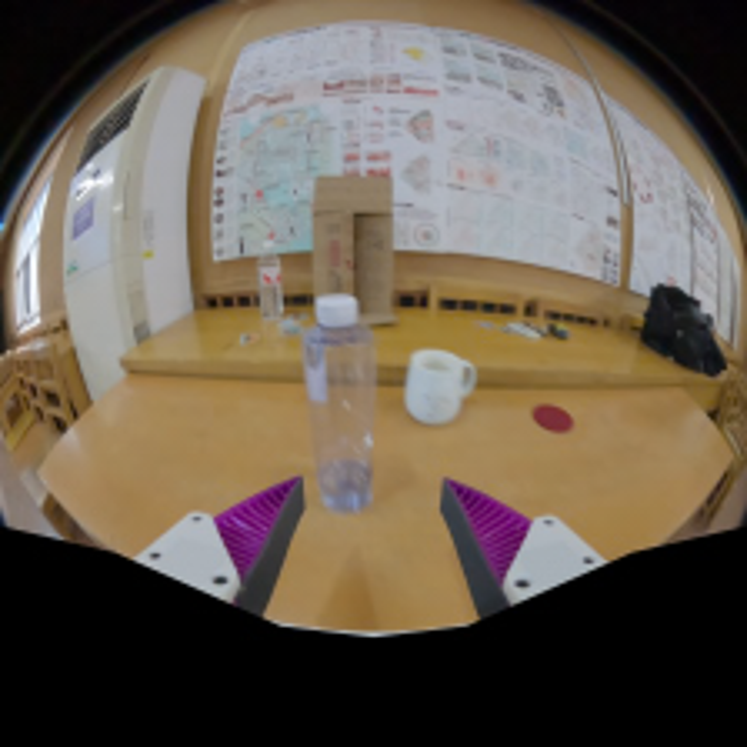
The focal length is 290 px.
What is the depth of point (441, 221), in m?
0.851
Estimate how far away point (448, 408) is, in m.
0.447
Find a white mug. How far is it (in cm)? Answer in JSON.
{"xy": [438, 385], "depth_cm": 42.5}
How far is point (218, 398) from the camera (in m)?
0.510
